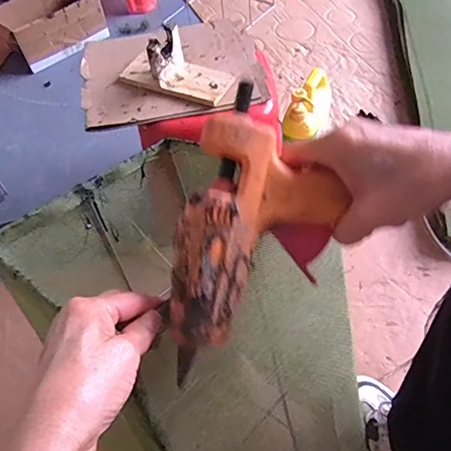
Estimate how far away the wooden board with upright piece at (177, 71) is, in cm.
80.7
